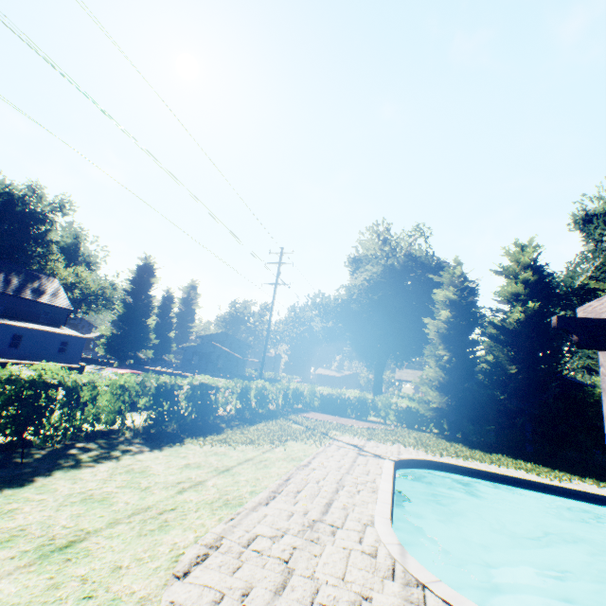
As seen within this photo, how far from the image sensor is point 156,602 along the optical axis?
322cm

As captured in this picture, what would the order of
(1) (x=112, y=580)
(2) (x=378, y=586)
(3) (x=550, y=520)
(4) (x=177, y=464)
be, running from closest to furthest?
1. (1) (x=112, y=580)
2. (2) (x=378, y=586)
3. (4) (x=177, y=464)
4. (3) (x=550, y=520)

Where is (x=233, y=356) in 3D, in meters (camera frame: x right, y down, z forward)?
(-14.05, 10.80, 61.16)

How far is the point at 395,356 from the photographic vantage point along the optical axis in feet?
131

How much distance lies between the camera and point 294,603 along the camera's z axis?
11.4 ft

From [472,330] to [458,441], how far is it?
7.10m

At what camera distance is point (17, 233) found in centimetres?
4428

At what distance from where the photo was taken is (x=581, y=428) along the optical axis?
20219mm

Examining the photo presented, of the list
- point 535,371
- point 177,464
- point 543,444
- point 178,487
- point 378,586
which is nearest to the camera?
point 378,586

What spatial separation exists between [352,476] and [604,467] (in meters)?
17.4

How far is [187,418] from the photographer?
11.8 metres

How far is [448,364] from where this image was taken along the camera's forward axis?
814 inches

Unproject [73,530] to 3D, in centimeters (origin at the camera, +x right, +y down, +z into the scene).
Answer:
(-321, 318, 423)

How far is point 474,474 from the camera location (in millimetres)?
11852

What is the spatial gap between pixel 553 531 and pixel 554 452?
11.4 metres

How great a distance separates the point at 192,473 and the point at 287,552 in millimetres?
3457

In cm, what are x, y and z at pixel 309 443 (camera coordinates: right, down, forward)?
(24, 549, 1184)

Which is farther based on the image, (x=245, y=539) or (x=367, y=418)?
(x=367, y=418)

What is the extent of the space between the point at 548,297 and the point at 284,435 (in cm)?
1919

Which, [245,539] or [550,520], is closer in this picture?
[245,539]

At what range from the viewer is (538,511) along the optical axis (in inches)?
434

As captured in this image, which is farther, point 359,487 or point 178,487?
point 359,487

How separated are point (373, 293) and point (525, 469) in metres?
22.6
